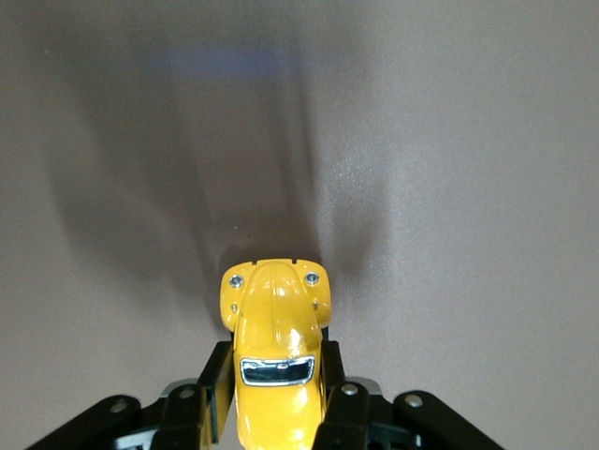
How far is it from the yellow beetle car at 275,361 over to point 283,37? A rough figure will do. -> 12 centimeters
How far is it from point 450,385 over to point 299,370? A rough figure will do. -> 9 centimeters
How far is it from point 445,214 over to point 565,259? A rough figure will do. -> 6 centimeters
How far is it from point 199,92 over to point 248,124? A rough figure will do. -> 2 centimeters
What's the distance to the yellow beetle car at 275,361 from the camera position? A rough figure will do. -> 13 centimeters
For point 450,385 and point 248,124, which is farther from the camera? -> point 450,385
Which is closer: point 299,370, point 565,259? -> point 299,370
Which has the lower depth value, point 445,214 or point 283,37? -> point 283,37
